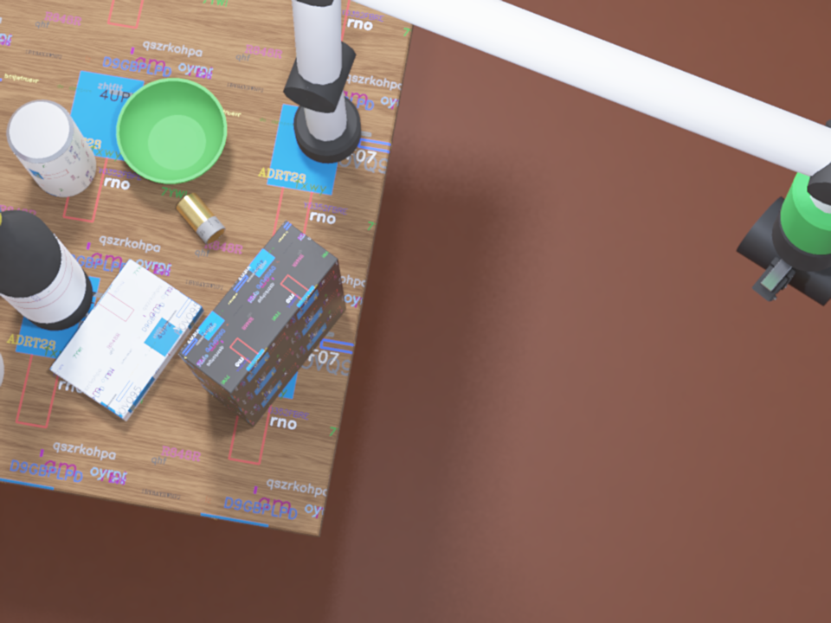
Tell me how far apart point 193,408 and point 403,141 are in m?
0.886

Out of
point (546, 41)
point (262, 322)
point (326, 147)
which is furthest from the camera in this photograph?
point (326, 147)

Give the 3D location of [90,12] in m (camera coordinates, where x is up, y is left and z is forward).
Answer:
(0.324, 0.352, 1.670)

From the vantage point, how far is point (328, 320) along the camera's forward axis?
1552mm

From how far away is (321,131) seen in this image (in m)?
1.575

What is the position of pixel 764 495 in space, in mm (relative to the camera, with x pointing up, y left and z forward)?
(-268, -509, 2245)

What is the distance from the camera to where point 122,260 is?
5.283 feet

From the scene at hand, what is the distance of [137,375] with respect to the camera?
5.122 feet

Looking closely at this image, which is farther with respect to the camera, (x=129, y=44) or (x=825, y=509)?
(x=825, y=509)

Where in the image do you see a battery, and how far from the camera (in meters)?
(201, 218), 1.594 meters

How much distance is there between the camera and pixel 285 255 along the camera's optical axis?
139.6cm

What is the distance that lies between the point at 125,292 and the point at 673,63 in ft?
3.702

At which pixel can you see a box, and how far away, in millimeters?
(127,340), 1569 millimeters

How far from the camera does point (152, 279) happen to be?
1.583 m

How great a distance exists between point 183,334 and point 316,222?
0.183 metres

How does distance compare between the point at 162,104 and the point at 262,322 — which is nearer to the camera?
the point at 262,322

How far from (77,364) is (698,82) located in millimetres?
702

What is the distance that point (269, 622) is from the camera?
2.201 metres

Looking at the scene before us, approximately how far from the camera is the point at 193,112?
1.637 metres
